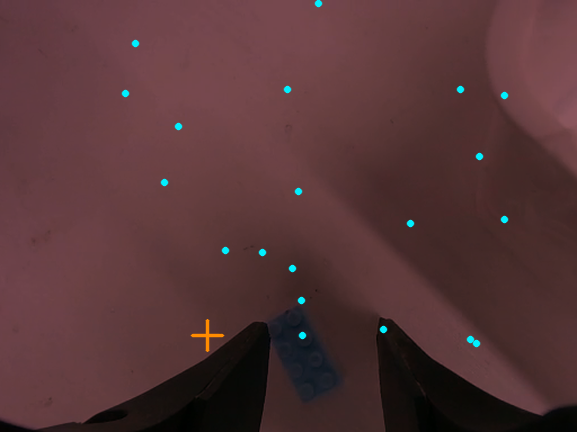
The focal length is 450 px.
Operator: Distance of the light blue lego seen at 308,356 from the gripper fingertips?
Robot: 12 millimetres.
